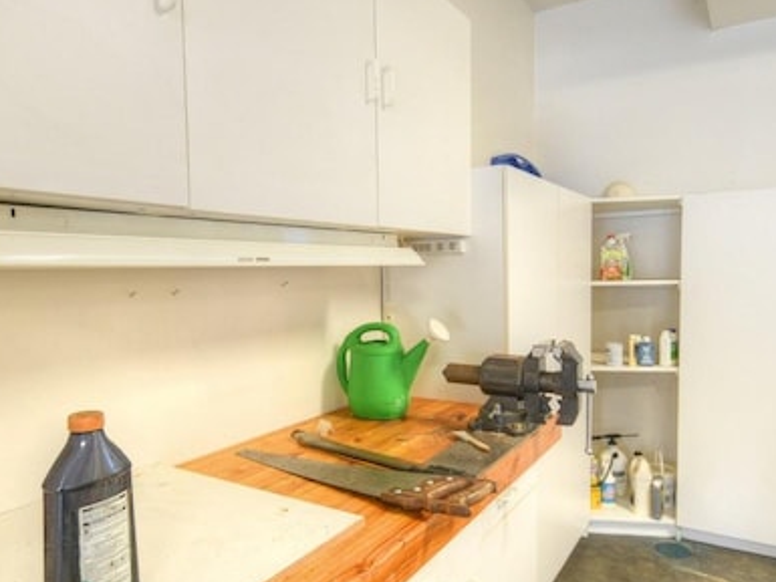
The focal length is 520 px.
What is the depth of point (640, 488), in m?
2.719
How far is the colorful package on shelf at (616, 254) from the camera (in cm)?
278.9
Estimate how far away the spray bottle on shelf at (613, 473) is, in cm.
288.5
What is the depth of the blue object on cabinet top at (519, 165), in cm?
204.9
